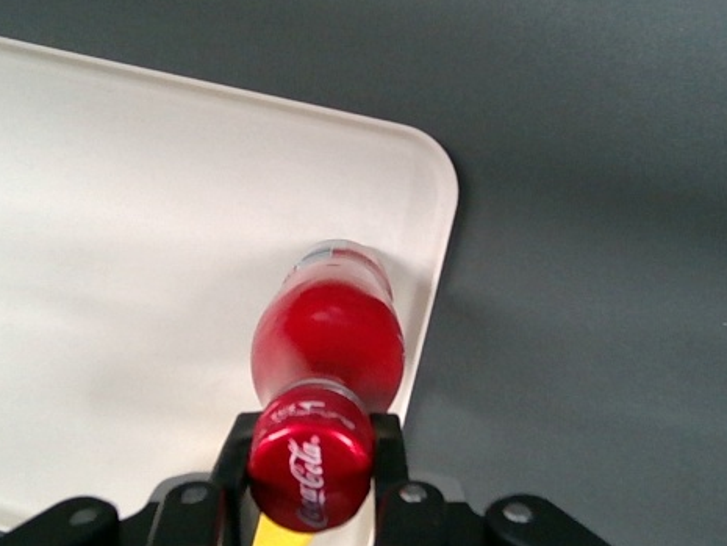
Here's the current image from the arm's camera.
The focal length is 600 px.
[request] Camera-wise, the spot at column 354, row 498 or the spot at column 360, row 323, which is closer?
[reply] Between the spot at column 354, row 498 and the spot at column 360, row 323, the one closer to the camera is the spot at column 354, row 498.
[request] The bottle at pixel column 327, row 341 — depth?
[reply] The bottle at pixel column 327, row 341 lies at roughly 6.8 in from the camera.
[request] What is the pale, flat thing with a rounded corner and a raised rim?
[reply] A white tray
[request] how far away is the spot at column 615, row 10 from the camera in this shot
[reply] The range from the camera to the spot at column 615, row 10 is 11.7 in.
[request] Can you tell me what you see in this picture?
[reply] A red Coca-Cola bottle is between my black gripper fingers, over a white tray on a dark grey surface.
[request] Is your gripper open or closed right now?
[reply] My gripper is partly open, with its fingers on either side of an object.
